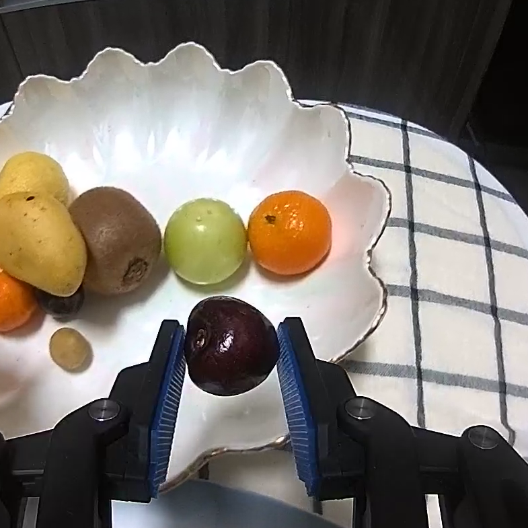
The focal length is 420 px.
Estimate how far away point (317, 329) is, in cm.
19.9
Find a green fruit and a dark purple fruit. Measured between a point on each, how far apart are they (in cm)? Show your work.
Green fruit: at (204, 241), depth ≈ 22.3 cm
Dark purple fruit: at (232, 354), depth ≈ 10.5 cm
Difference across the image ≈ 2.8 cm
Depth difference = 22.3 - 10.5 = 11.8 cm
Total distance = √(difference across the image² + depth difference²) = √(2.8² + 11.8²) = 12.1 cm
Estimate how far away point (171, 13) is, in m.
0.710
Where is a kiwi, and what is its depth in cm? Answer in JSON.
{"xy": [116, 241], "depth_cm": 21.5}
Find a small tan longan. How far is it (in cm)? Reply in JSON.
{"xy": [70, 350], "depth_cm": 20.9}
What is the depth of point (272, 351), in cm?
11.2
